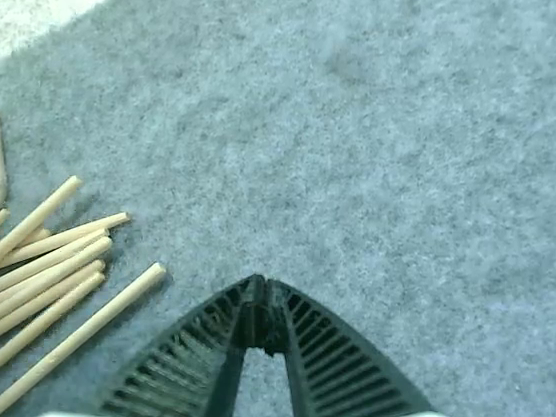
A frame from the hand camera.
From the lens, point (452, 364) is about 5.6 in away.
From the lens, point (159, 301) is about 7.0 in away.
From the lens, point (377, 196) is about 6.6 in away.
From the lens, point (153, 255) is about 7.2 in away.
